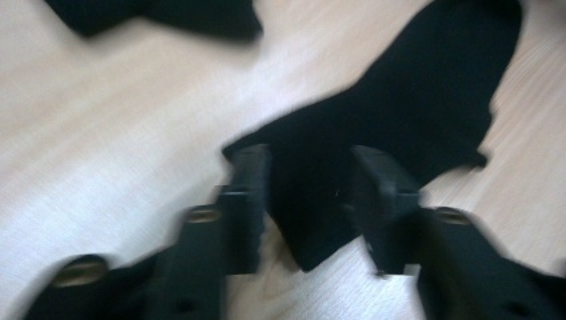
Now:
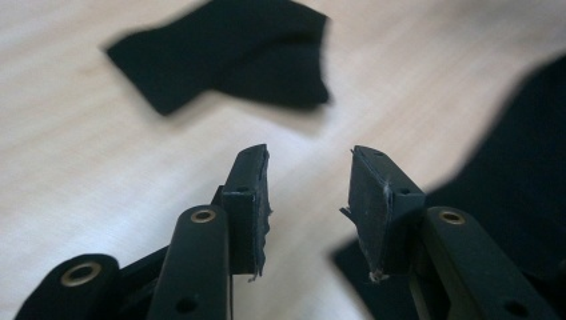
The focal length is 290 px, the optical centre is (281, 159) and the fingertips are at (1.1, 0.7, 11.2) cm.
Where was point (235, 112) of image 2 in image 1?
[164, 41]
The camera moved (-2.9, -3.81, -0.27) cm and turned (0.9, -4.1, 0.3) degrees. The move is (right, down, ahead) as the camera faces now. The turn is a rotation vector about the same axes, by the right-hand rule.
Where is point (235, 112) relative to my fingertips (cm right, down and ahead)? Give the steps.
Same point in image 1: (164, 41)
Lens distortion: small
With the camera's turn undone = (164, 41) rotated by (-0.9, 4.1, -0.3) degrees = (188, 50)
Disparity in y = 50 − 112 = -62 px
Pixels from centre = 50 − 159 = -109 px
Depth = (focal length × move down − pixels from centre × move ahead) ÷ disparity = (290 × (-3.81) − (-109) × (-0.27)) ÷ (-62) = (-1104.9 − 29.43) ÷ (-62) = -1134.33 ÷ (-62) = 18.3 cm
Right of the camera = (x − centre x) × depth ÷ focal length = (235 − 281) × 18.3 ÷ 290 = -2.9 cm
Down from the camera = (y − centre y) × depth ÷ focal length = (112 − 159) × 18.3 ÷ 290 = -3.0 cm
From the fingertips = (right, down, depth) − fingertips = (-2.9, -3.0, 18.3) − (1.1, 0.7, 11.2) = (-4.0, -3.7, 7.1) cm
Would closing now pinch that exact spot? no
